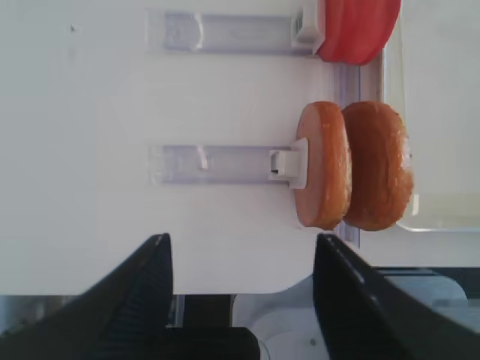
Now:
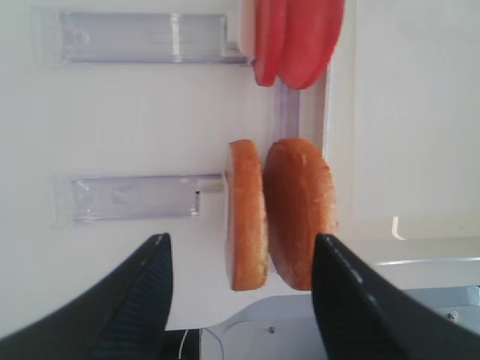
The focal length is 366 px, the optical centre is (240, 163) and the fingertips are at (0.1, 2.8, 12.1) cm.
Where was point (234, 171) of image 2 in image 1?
[319, 113]
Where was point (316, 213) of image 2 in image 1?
[392, 145]
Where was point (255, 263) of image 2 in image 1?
[342, 187]
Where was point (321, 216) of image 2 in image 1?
[398, 147]
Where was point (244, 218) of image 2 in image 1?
[331, 146]
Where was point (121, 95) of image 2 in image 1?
[209, 78]
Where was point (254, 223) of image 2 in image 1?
[341, 151]
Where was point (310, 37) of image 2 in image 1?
[373, 20]
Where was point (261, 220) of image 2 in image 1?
[346, 149]
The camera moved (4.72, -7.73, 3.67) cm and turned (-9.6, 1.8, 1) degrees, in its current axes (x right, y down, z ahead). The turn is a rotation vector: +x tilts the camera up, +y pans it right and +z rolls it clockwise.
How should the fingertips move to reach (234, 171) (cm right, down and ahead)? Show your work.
Same point in image 1: (319, 113)
Lens distortion: small
Without the rotation = (319, 113) rotated by (9.6, -1.8, -1) degrees = (308, 48)
Disparity in y = 48 - 171 = -123 px
Pixels from centre = 48 - 163 = -115 px
Depth = (focal length * move down - pixels from centre * move ahead) / disparity = (366 * (-7.73) - (-115) * 3.67) / (-123) = (-2829.18 - (-422.05)) / (-123) = -2407.13 / (-123) = 19.6 cm
Right of the camera = (x - centre x) * depth / focal length = (234 - 240) * 19.6 / 366 = -0.3 cm
Down from the camera = (y - centre y) * depth / focal length = (171 - 163) * 19.6 / 366 = 0.4 cm
Offset = (right, down, depth) - fingertips = (-0.3, 0.4, 19.6) - (0.1, 2.8, 12.1) = (-0.4, -2.4, 7.5) cm
Would closing now pinch that exact spot? no
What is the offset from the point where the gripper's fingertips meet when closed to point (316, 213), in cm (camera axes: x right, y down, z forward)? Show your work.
Same point in image 1: (392, 145)
Lens distortion: small
Without the rotation = (392, 145) rotated by (9.6, -1.8, -1) degrees = (381, 80)
Disparity in y = 80 - 213 = -133 px
Pixels from centre = 80 - 163 = -83 px
Depth = (focal length * move down - pixels from centre * move ahead) / disparity = (366 * (-7.73) - (-83) * 3.67) / (-133) = (-2829.18 - (-304.61)) / (-133) = -2524.57 / (-133) = 19.0 cm
Right of the camera = (x - centre x) * depth / focal length = (316 - 240) * 19.0 / 366 = 3.9 cm
Down from the camera = (y - centre y) * depth / focal length = (213 - 163) * 19.0 / 366 = 2.6 cm
Offset = (right, down, depth) - fingertips = (3.9, 2.6, 19.0) - (0.1, 2.8, 12.1) = (3.8, -0.2, 6.9) cm
Would closing now pinch that exact spot? no
